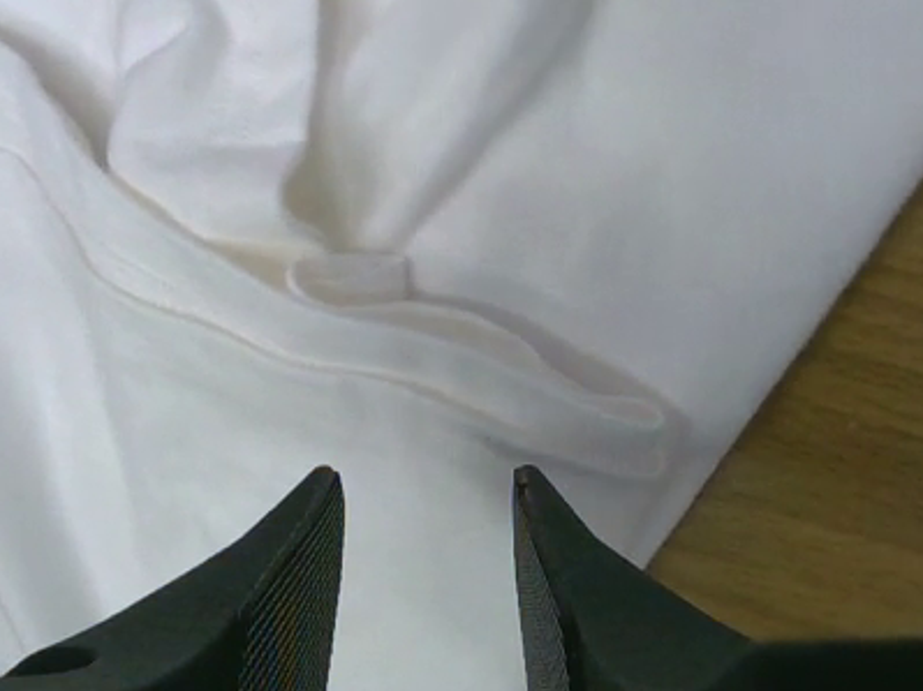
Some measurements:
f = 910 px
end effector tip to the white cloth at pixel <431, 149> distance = 6.5 centimetres
